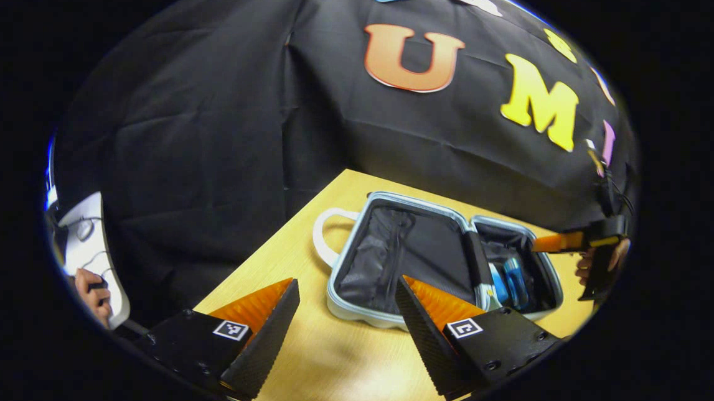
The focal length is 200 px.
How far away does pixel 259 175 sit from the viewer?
581mm

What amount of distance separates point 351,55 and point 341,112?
0.215 meters

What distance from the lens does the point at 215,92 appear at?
355mm

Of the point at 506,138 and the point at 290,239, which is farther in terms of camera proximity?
the point at 506,138

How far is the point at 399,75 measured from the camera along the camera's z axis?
0.449m

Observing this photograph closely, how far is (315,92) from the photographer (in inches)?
20.16

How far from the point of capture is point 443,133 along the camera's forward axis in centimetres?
49.8

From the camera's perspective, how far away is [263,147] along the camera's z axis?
543 millimetres

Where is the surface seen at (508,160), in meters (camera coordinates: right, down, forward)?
(0.460, -0.137, 0.462)

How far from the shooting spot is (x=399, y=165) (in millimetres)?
584

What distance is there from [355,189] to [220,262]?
0.631 m

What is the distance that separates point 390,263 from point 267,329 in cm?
21.5

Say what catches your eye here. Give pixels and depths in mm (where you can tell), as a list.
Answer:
- pale blue suitcase (352,305): 179 mm
- white desk (86,245)
- white-and-blue tube (498,285)

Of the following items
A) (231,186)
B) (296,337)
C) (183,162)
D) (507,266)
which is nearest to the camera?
(296,337)

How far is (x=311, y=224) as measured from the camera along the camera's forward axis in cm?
35.3

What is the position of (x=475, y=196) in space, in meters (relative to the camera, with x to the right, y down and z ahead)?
(0.380, -0.013, 0.557)

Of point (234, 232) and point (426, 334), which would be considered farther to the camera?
point (234, 232)

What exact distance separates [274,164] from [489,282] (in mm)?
652
